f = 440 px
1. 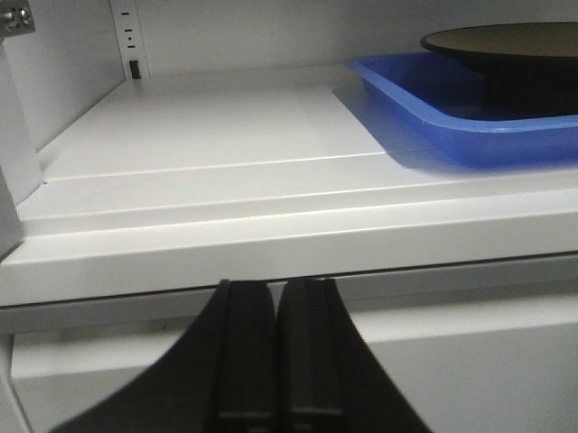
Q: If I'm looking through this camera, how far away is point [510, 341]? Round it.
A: 0.25 m
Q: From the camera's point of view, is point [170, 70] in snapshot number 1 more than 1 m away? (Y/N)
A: N
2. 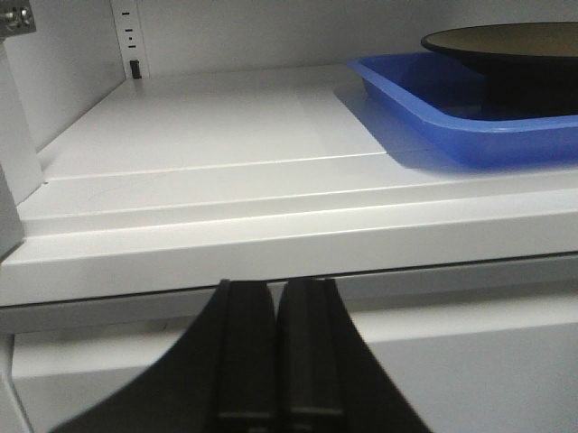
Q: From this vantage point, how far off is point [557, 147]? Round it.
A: 0.24 m
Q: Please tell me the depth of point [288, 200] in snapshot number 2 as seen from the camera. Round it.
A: 0.23 m
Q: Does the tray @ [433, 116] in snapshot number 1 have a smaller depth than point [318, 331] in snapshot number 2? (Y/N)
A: N
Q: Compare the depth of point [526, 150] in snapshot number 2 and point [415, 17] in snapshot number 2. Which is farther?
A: Point [415, 17] in snapshot number 2
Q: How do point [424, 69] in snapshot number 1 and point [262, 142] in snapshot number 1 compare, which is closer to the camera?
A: Point [262, 142] in snapshot number 1
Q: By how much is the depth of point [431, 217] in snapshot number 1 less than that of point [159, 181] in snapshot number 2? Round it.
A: 0.05 m
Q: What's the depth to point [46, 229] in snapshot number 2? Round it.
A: 0.22 m
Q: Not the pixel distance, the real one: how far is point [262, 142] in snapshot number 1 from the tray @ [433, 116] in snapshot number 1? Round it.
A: 0.12 m
